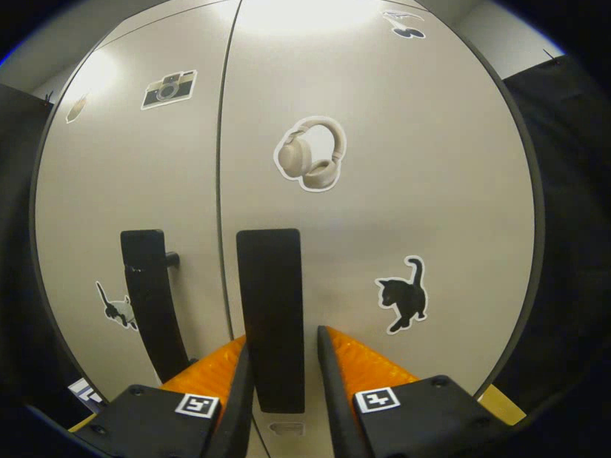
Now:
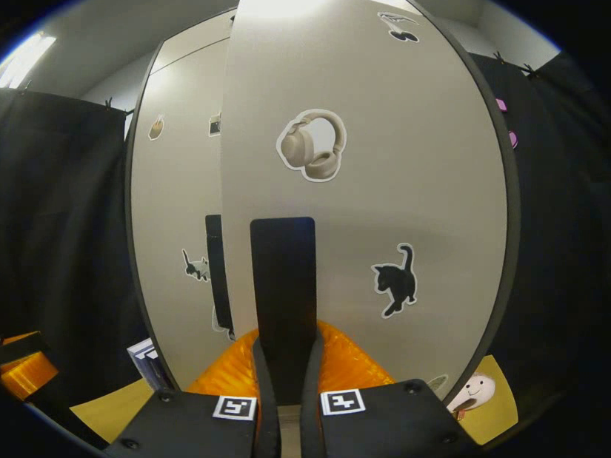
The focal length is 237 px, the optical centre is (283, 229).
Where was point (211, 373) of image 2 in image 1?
moved
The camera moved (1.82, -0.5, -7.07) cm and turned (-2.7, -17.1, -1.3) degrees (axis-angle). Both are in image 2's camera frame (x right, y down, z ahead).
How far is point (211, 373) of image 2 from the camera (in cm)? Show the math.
Same point in image 1: it moved, so can't triangulate
Depth ≈ 8.3 cm
